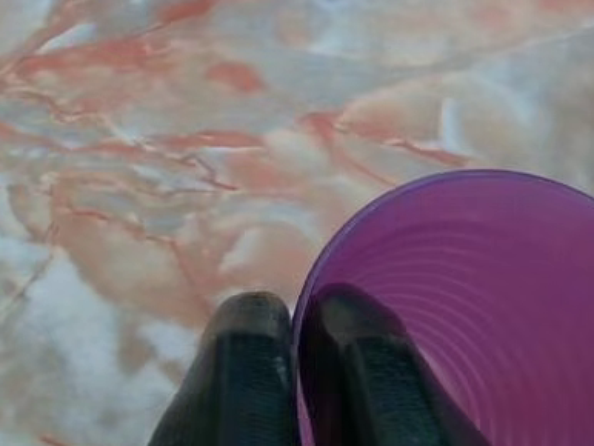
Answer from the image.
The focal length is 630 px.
From where the picture was taken, the surface at column 294, row 216 is about 22.8 cm away.
By my estimate, the cup at column 536, row 363 is 13.7 cm from the camera.
A string stretched from the surface at column 91, row 239 to the cup at column 536, row 363 would measure 14.7 cm.
Looking through the camera, the surface at column 91, row 239 is about 21.5 cm away.
Depth-wise, of the surface at column 142, row 140 and the surface at column 376, row 42, the nearer is the surface at column 142, row 140.
Between the surface at column 57, row 254 and the surface at column 237, row 68, the nearer to the camera turns out to be the surface at column 57, row 254.
Measured in 3D, the distance from the surface at column 376, row 42 to the surface at column 237, row 68 is 6.7 cm.
